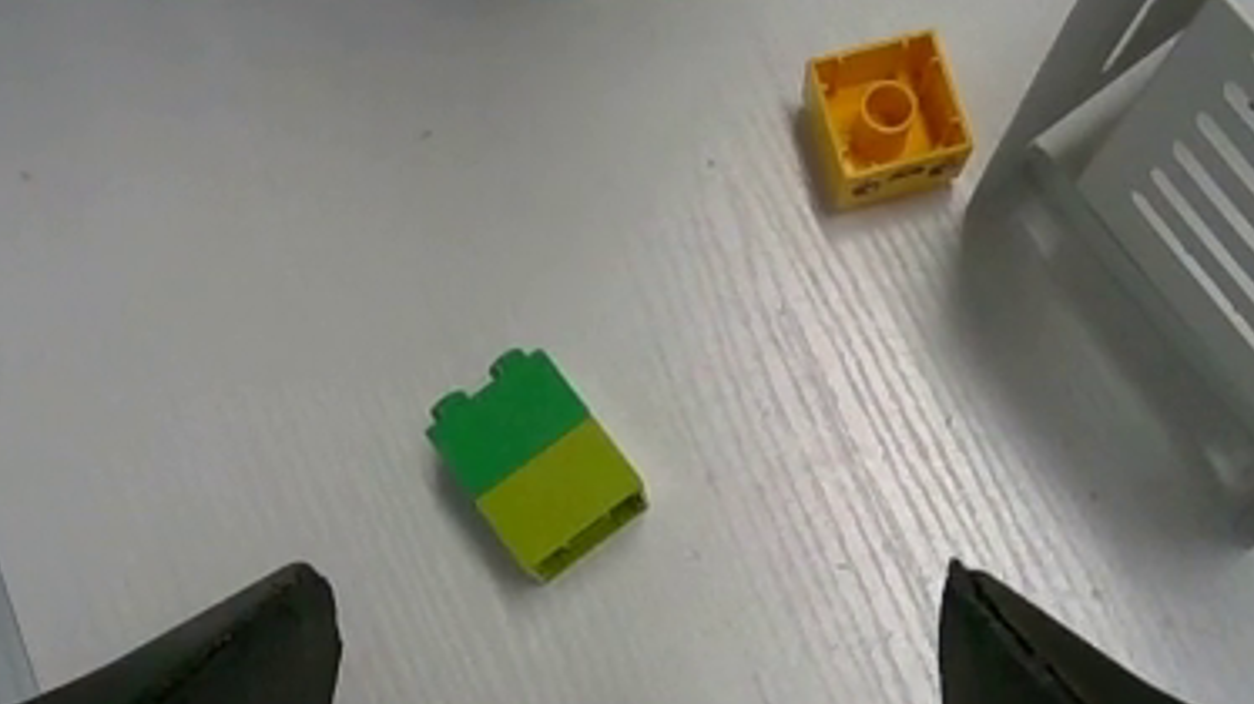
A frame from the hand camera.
Quick one: in the image, is the yellow lego seen at x=880, y=105 right of the green-and-lime brick seen at x=551, y=484 or left of it?
right

In the robot's view, is the yellow lego seen at x=880, y=105 wider than 8 cm?
no

Looking at the picture, is the green-and-lime brick seen at x=551, y=484 down or up from the yellow lego seen at x=880, y=105? Just say which.
down

